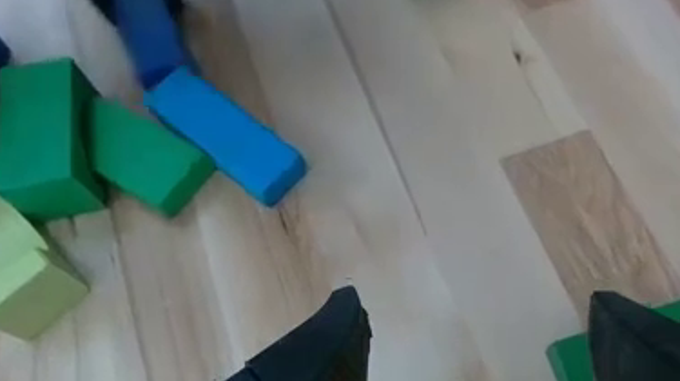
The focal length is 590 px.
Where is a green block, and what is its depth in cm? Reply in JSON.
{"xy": [46, 180], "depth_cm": 22.3}
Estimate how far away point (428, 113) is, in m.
0.27
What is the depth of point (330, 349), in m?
0.08
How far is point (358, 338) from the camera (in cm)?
9.0
